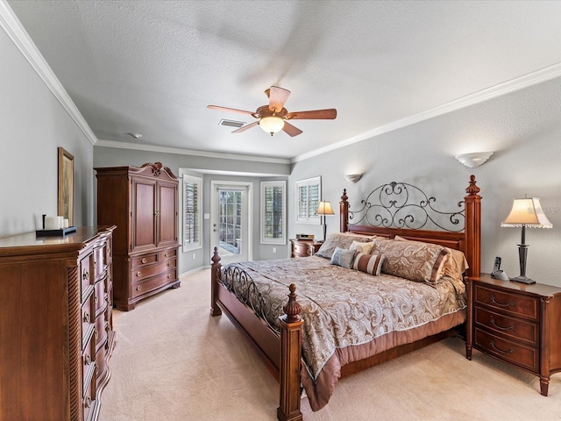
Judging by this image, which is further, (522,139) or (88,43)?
(522,139)

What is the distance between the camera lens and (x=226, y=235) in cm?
680

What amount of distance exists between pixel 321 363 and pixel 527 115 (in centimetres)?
301

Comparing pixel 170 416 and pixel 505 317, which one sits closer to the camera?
pixel 170 416

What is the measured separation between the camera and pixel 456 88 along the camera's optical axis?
111 inches

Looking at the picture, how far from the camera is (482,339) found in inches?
101

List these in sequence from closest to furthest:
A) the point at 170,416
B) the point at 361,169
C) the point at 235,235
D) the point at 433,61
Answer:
the point at 170,416
the point at 433,61
the point at 361,169
the point at 235,235

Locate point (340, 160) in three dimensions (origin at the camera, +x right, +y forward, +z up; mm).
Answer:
(1120, 5086, 924)

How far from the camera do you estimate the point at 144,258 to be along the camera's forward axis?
13.9ft

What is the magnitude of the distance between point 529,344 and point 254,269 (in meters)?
2.58

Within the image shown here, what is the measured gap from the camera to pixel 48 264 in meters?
1.35

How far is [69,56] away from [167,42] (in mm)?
894

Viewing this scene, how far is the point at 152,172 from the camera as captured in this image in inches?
173

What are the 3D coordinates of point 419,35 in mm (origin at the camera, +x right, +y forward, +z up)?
(999, 1961, 1257)

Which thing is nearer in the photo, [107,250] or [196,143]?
[107,250]

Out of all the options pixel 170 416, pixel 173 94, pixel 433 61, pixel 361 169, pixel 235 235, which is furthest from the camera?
pixel 235 235

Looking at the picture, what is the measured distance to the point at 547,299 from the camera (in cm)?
212

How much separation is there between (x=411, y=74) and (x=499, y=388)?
2794 millimetres

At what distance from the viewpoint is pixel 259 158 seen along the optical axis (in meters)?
6.33

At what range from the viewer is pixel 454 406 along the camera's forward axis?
2.02 meters

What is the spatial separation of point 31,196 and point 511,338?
4188 millimetres

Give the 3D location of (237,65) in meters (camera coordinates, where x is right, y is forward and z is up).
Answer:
(-0.37, 2.37, 1.26)

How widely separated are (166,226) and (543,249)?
495cm
